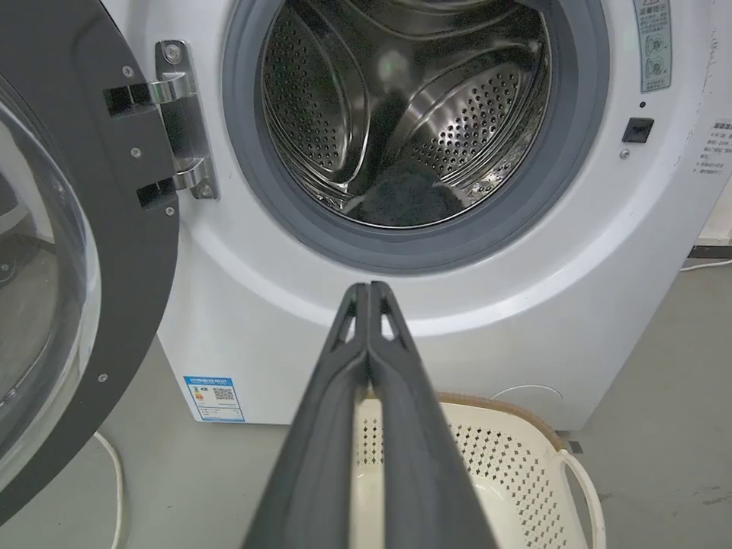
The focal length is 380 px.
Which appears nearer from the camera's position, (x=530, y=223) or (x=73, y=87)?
(x=73, y=87)

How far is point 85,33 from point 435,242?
0.352 metres

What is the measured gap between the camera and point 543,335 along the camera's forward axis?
0.452m

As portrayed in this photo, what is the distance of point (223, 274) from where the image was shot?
0.414m

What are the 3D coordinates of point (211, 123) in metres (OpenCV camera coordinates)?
(-0.144, -0.139, 0.340)

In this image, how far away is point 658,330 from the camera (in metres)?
0.788

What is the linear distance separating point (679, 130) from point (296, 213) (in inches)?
14.39

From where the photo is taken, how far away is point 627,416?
0.629 m

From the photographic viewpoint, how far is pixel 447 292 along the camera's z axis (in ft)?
1.453

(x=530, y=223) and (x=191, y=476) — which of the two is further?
(x=191, y=476)

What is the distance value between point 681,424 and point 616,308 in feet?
1.240

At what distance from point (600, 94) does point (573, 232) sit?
5.43 inches

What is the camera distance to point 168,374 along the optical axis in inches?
26.99

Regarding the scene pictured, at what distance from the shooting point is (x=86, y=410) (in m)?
0.311

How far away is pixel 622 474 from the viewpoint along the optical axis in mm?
552

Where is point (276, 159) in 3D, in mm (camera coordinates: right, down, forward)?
(-94, -119, 385)

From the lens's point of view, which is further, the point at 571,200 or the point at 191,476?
the point at 191,476

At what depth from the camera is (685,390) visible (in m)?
0.669

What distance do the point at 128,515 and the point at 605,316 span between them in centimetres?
67.4

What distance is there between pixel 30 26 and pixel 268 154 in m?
0.191

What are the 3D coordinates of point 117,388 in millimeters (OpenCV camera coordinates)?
(-226, 103, 335)

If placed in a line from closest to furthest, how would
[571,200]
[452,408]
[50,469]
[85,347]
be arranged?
[85,347], [50,469], [571,200], [452,408]

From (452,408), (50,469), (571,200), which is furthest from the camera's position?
(452,408)
